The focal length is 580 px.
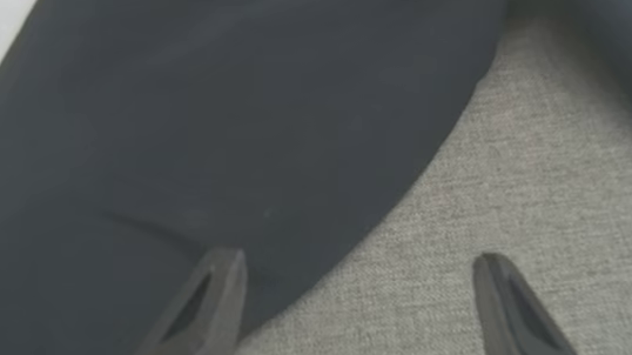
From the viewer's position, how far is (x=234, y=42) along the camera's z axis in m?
0.188

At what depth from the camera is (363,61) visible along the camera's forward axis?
6.96 inches

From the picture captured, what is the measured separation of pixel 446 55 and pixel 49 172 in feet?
0.394

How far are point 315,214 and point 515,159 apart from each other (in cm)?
5.7

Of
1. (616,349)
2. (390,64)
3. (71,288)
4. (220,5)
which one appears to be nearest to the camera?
(616,349)

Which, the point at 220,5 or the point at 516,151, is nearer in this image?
the point at 516,151

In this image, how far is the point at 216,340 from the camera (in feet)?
0.293

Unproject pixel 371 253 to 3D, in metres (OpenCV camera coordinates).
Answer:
(0.015, 0.020, 0.149)

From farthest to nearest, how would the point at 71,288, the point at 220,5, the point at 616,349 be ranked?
the point at 220,5 → the point at 71,288 → the point at 616,349

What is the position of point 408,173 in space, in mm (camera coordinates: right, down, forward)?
(25, -1, 158)

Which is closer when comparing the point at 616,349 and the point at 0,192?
the point at 616,349

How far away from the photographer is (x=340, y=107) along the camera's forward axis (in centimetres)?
16.8

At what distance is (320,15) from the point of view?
19.0 cm

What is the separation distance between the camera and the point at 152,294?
0.487ft

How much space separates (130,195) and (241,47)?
0.059m

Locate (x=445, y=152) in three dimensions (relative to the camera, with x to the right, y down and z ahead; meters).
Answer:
(0.036, -0.007, 0.162)

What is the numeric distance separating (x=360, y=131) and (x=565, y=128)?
5.8 centimetres

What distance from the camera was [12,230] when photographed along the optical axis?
161mm

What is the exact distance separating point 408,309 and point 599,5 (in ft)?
0.325

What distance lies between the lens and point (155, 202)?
16.2cm

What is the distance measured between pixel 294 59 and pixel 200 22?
0.037 m

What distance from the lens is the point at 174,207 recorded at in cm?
16.0
